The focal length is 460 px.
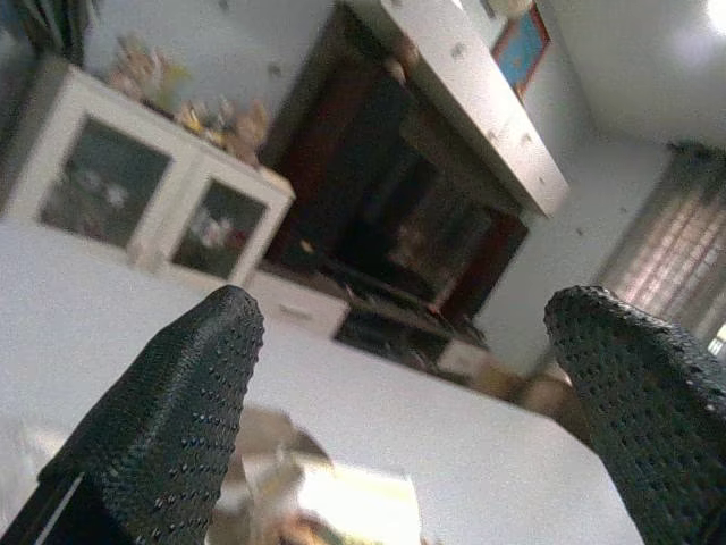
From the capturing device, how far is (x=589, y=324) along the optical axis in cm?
8.7

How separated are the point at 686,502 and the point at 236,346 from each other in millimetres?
74

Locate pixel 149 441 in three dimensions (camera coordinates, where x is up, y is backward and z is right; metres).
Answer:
(-0.021, -0.057, -0.027)

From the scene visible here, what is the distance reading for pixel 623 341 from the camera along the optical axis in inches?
3.06

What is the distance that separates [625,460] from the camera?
0.246ft

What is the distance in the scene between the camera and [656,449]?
0.222ft

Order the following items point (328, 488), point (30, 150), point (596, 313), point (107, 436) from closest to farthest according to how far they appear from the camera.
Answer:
1. point (107, 436)
2. point (596, 313)
3. point (328, 488)
4. point (30, 150)

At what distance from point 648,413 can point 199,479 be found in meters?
0.069

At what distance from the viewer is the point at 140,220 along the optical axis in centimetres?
113.8

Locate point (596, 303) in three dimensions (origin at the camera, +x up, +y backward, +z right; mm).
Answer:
(-7, -88, 44)

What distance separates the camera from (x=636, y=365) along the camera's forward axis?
0.240 ft

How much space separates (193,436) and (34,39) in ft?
4.354

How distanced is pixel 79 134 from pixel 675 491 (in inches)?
46.42

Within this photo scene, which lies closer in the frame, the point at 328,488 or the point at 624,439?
the point at 624,439

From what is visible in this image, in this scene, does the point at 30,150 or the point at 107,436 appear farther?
the point at 30,150

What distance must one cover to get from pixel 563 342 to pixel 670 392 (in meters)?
0.030

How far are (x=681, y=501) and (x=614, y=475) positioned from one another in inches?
0.64

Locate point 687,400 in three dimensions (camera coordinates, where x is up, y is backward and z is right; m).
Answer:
(-0.018, -0.063, 0.044)

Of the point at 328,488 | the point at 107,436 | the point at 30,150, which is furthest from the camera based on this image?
the point at 30,150

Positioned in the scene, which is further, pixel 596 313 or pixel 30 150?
pixel 30 150

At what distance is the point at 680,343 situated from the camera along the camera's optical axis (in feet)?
0.231

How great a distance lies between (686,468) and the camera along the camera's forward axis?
62 mm

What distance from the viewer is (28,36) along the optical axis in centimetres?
104.5
